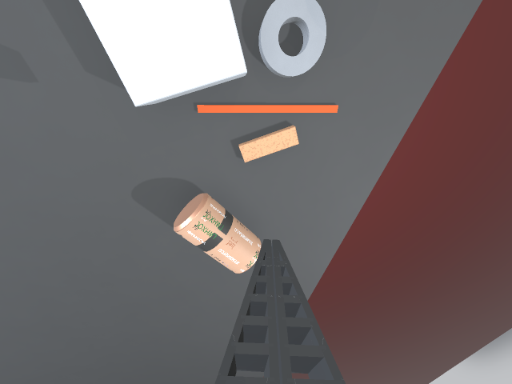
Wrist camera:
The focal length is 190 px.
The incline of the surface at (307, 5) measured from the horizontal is 0 deg.
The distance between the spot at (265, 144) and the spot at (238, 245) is 14.3 cm.
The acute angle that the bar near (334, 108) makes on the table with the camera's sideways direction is 0 deg.
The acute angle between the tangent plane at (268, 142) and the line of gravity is 89 deg.
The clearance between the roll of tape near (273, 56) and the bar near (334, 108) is 3.0 cm.
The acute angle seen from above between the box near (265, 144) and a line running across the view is 18 deg.
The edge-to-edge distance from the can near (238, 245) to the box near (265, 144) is 6.7 cm.
